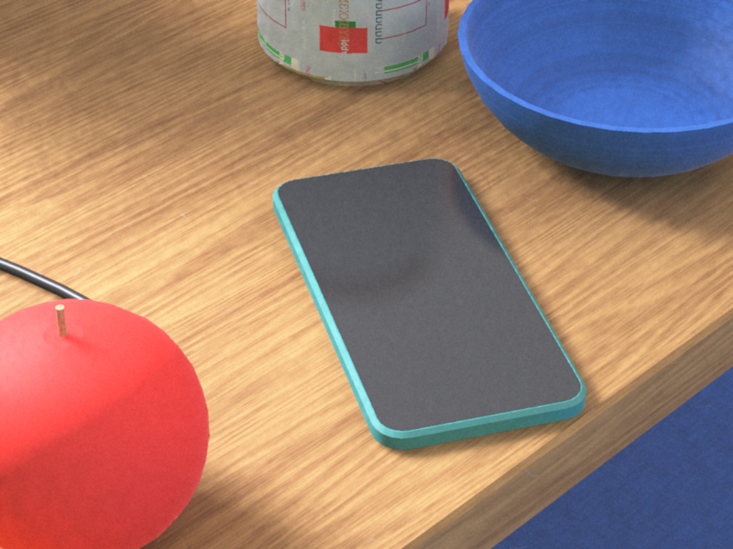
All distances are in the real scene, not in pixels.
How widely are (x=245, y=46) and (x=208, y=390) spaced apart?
0.23 meters

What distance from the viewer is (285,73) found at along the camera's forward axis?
2.756ft

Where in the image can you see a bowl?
[607,79]

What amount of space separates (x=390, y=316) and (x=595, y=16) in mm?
210

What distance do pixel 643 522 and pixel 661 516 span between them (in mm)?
16

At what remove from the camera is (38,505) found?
561mm

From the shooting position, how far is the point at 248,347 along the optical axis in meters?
0.69

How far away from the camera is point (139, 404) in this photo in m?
0.57

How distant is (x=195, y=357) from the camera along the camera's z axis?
68.7 centimetres

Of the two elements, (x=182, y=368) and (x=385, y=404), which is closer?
(x=182, y=368)

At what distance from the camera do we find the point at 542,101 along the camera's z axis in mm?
814

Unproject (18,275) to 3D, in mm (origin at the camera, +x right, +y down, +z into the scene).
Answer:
(-128, 0, 720)

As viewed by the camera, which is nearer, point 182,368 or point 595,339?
point 182,368

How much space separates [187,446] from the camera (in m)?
0.58

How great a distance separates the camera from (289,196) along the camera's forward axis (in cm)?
75.2

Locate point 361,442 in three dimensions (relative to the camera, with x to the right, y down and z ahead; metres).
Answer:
(-0.002, 0.056, 0.651)

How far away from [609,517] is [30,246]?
849mm

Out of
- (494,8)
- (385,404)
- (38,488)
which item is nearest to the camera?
(38,488)
